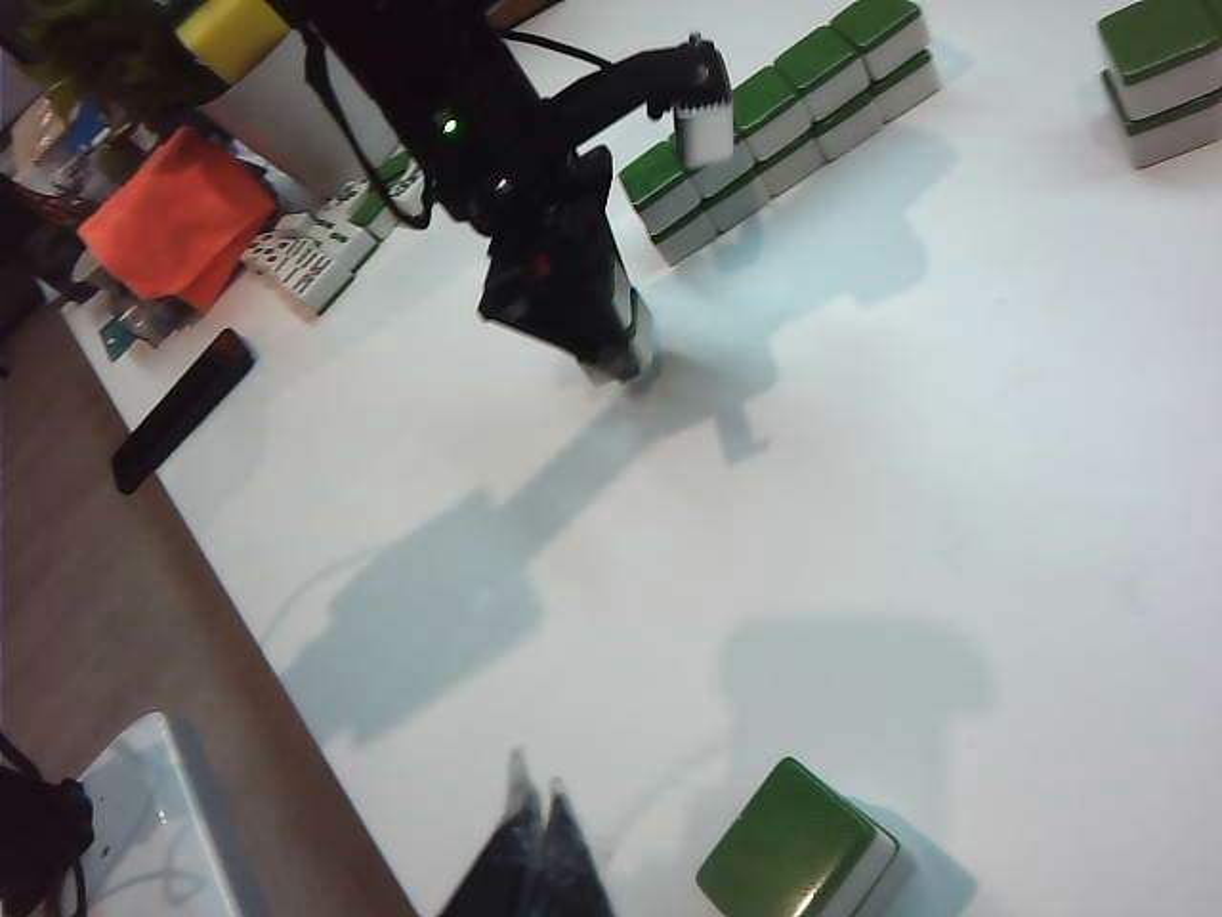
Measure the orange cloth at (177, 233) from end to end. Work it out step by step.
Real size ≈ 15.9 cm
Edges: (127, 284), (243, 168)
Apparent size = √((243 - 127)² + (284 - 168)²) = 164 px
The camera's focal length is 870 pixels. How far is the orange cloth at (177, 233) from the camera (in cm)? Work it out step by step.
Distance = focal length × real size / apparent size = 870 × 15.9 / 164 = 84.3 cm
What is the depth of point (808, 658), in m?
0.310
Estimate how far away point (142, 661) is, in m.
1.905
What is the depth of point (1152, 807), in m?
0.232
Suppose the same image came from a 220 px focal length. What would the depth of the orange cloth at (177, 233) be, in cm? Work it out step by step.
Distance = focal length × real size / apparent size = 220 × 15.9 / 164 = 21.3 cm
